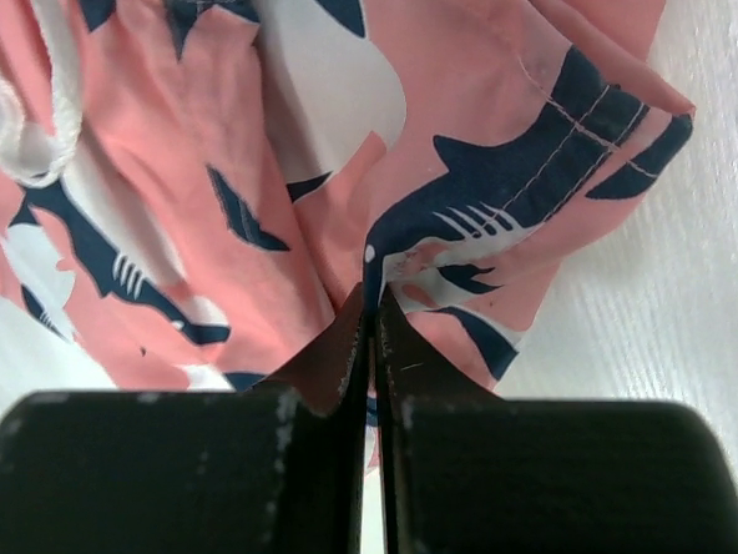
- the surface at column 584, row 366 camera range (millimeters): 174
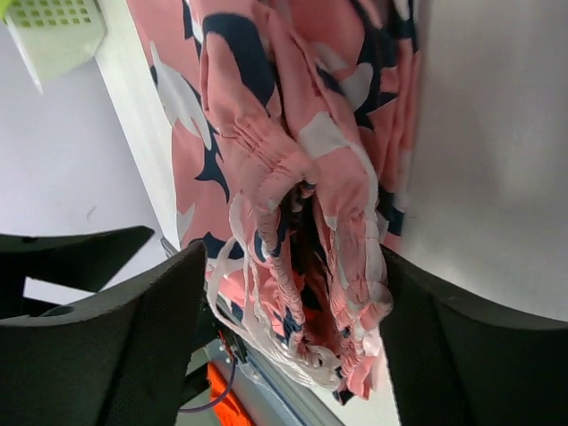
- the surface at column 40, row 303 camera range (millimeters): 237
